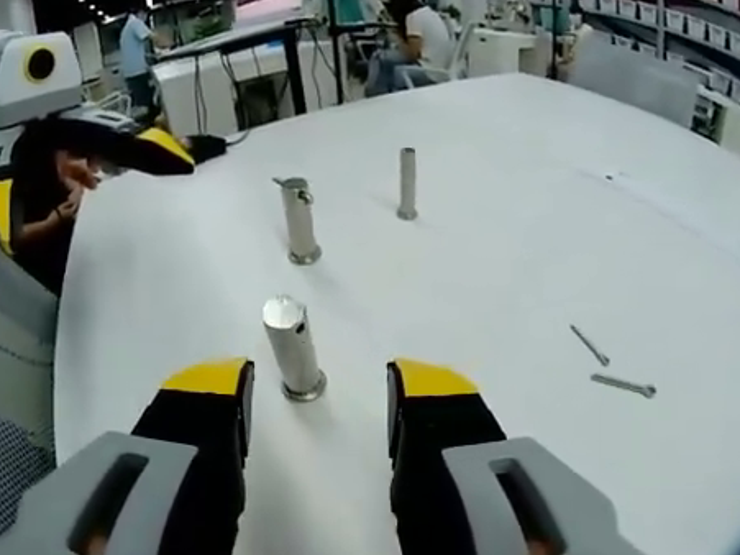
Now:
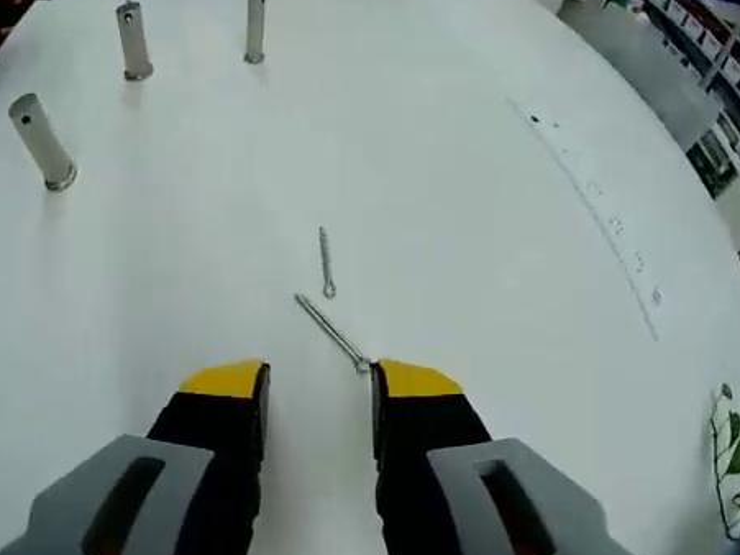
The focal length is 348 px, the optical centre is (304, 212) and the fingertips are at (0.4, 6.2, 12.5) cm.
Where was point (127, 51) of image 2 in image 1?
[293, 234]
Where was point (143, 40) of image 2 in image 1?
[308, 219]
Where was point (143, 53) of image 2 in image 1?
[309, 233]
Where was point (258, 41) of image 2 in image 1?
[412, 196]
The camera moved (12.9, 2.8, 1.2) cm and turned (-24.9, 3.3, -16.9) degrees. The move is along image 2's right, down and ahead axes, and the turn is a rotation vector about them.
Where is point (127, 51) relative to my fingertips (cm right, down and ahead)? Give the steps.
In image 1: (293, 234)
Lens distortion: too large to triangulate
Estimated depth ≈ 22.5 cm
Right of the camera ≈ -13.9 cm
Down from the camera ≈ -12.6 cm
From the fingertips = (right, down, depth) - fingertips = (-13.9, -12.6, 22.5) - (0.4, 6.2, 12.5) = (-14.3, -18.8, 10.0) cm
Between the fingers? no
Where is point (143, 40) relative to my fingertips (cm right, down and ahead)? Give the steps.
In image 1: (308, 219)
Lens distortion: too large to triangulate
Estimated depth ≈ 22.5 cm
Right of the camera ≈ -12.5 cm
Down from the camera ≈ -13.4 cm
From the fingertips = (right, down, depth) - fingertips = (-12.5, -13.4, 22.5) - (0.4, 6.2, 12.5) = (-12.9, -19.6, 10.0) cm
Between the fingers? no
